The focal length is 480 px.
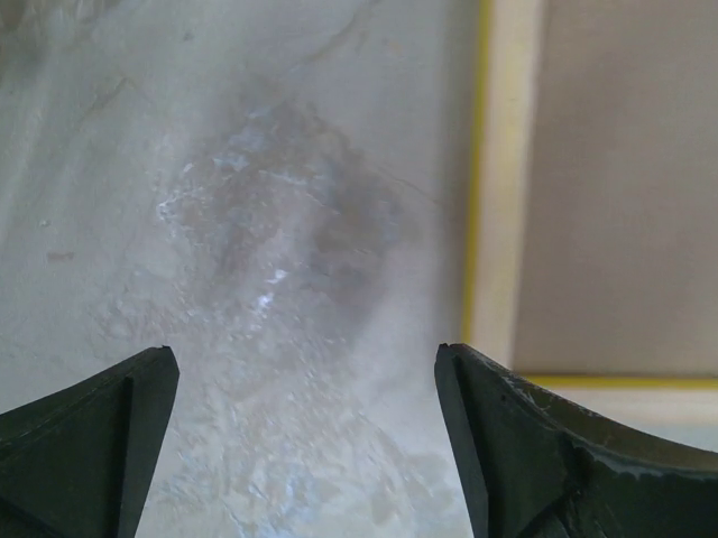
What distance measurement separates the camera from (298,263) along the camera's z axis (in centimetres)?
19.1

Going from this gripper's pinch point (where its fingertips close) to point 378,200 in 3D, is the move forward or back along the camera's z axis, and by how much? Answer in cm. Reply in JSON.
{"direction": "forward", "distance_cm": 3.4}

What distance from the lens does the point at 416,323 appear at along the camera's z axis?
19.6 centimetres

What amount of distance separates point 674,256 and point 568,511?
14.1 cm

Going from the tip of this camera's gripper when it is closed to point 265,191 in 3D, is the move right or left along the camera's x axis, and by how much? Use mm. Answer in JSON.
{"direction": "left", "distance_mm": 20}

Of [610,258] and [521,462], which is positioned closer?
[521,462]

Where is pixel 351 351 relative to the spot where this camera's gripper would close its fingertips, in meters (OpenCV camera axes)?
(0.012, 0.008, 0.054)

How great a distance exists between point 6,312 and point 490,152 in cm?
21.6

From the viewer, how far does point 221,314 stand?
200 mm

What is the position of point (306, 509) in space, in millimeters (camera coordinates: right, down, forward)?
(-25, 116, 229)

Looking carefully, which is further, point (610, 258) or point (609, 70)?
point (610, 258)

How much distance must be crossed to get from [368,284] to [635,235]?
0.10m

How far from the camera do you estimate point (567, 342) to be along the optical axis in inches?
7.65

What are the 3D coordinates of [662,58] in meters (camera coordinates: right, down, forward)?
(0.096, -0.067, 0.157)

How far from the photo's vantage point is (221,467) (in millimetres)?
225

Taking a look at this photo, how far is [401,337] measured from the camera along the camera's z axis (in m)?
0.20

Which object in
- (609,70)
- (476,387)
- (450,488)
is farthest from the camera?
(450,488)

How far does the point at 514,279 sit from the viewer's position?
0.615 feet

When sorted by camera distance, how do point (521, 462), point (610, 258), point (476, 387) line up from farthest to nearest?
1. point (610, 258)
2. point (476, 387)
3. point (521, 462)

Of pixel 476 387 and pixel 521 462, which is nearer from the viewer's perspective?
pixel 521 462

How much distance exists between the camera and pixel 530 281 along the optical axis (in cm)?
18.7

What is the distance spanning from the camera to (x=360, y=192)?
0.18 m

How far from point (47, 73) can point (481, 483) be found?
0.657 ft

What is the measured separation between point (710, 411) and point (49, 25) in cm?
29.4

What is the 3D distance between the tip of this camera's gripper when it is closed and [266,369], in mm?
66

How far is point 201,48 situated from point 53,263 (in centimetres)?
11.0

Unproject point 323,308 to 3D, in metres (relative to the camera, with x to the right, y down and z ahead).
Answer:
(-0.015, 0.016, 0.196)
